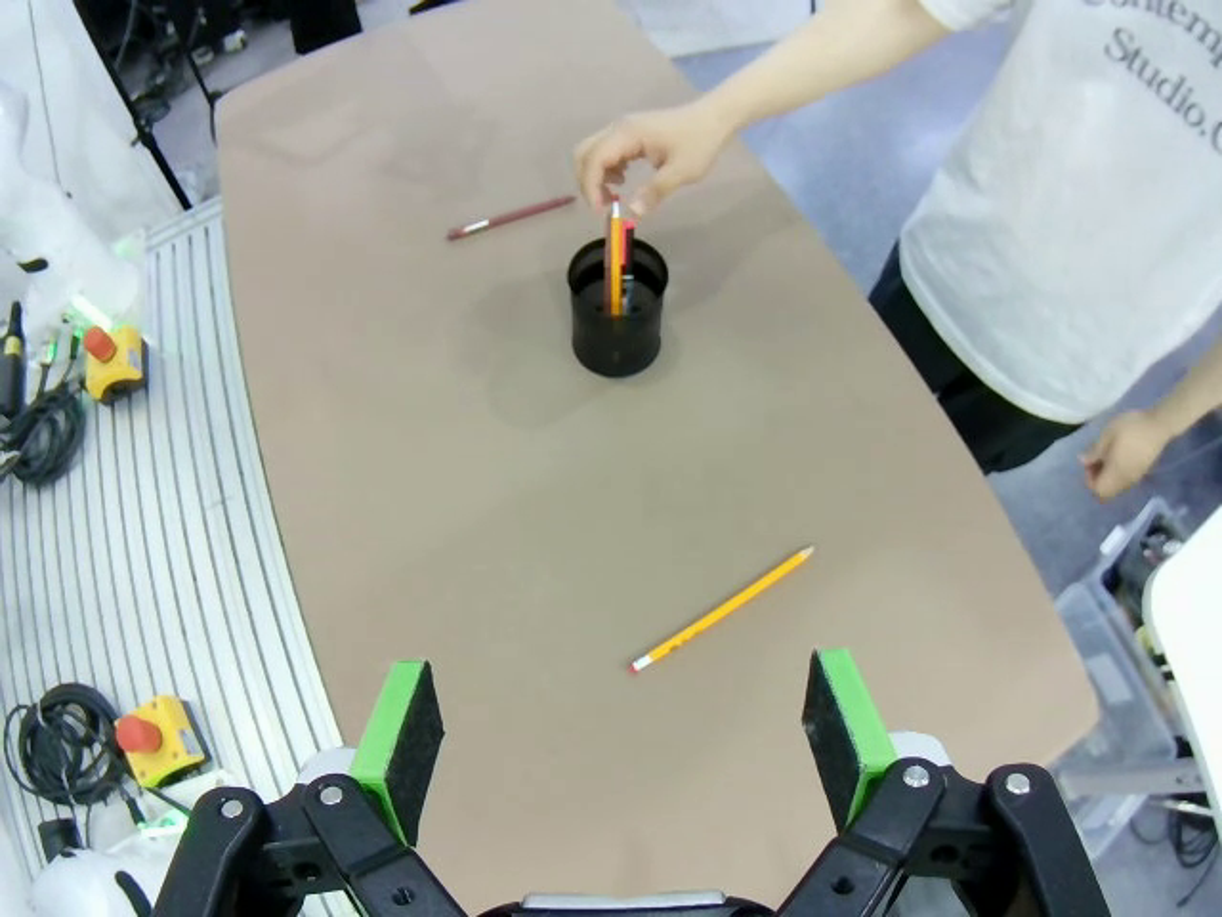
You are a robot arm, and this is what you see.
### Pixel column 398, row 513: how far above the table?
0.0 cm

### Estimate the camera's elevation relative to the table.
54.5 cm

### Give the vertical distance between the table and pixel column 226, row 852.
45.3 cm

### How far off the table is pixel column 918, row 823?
45.0 cm

